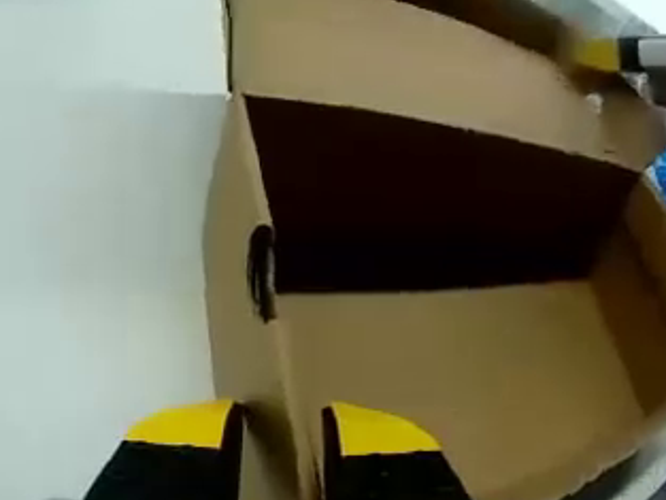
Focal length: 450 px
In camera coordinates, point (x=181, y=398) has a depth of 16.9 cm.
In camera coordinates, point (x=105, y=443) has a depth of 14.5 cm.
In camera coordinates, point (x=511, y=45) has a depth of 30.2 cm.
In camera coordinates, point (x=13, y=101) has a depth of 22.3 cm.
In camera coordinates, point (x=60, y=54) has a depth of 26.5 cm.
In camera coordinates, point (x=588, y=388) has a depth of 22.9 cm.
